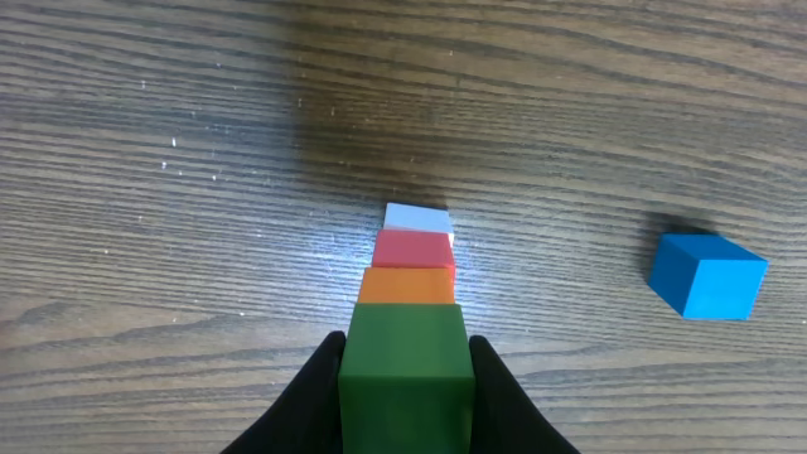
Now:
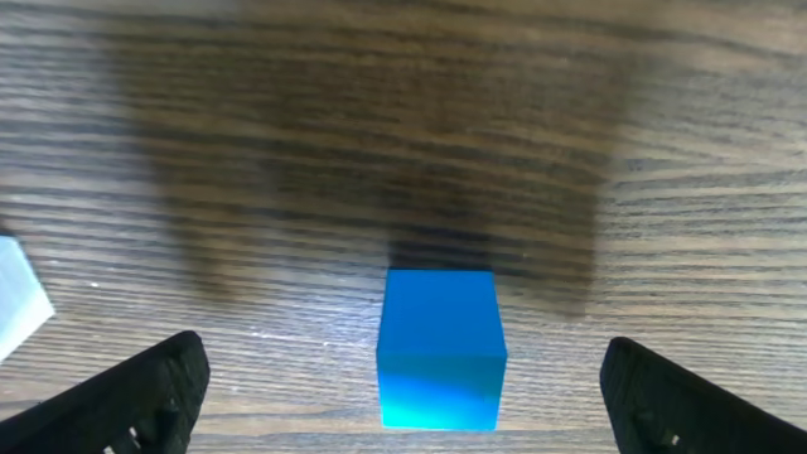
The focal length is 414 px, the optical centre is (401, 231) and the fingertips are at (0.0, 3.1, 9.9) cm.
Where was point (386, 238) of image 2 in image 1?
[667, 213]
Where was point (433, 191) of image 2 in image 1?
[701, 184]
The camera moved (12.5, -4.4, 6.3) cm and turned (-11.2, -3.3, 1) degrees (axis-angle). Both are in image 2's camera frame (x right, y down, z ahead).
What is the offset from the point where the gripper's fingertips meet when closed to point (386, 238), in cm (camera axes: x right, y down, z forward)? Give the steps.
Match in image 1: (667, 213)
Lens distortion: small
With the camera's turn undone = (667, 213) rotated by (11.2, 3.3, -1) degrees = (710, 122)
Shift in x = 710 - 386 = 324 px
Pixels from centre = 710 - 401 = 309 px
Depth = (focal length × move right - pixels from centre × move ahead) / shift = (414 × 12.5 - 309 × 6.3) / 324 = (5175 - 1946.7) / 324 = 3228.3 / 324 = 10.0 cm
Right of the camera = (x - centre x) × depth / focal length = (386 - 401) × 10.0 / 414 = -0.4 cm
Down from the camera = (y - centre y) × depth / focal length = (238 - 231) × 10.0 / 414 = 0.2 cm
From the fingertips = (right, down, depth) - fingertips = (-0.4, 0.2, 10.0) - (0.0, 3.1, 9.9) = (-0.4, -2.9, 0.1) cm
If I closed now, would that point be between the fingertips? no
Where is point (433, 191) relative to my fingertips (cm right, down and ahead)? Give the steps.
Match in image 1: (701, 184)
Lens distortion: small
With the camera's turn undone = (701, 184) rotated by (11.2, 3.3, -1) degrees = (752, 89)
Shift in x = 752 - 433 = 319 px
Pixels from centre = 752 - 401 = 351 px
Depth = (focal length × move right - pixels from centre × move ahead) / shift = (414 × 12.5 - 351 × 6.3) / 319 = (5175 - 2211.3) / 319 = 2963.7 / 319 = 9.3 cm
Right of the camera = (x - centre x) × depth / focal length = (433 - 401) × 9.3 / 414 = 0.7 cm
Down from the camera = (y - centre y) × depth / focal length = (191 - 231) × 9.3 / 414 = -0.9 cm
From the fingertips = (right, down, depth) - fingertips = (0.7, -0.9, 9.3) - (0.0, 3.1, 9.9) = (0.7, -4.0, -0.6) cm
If I closed now, would that point be between the fingertips? no
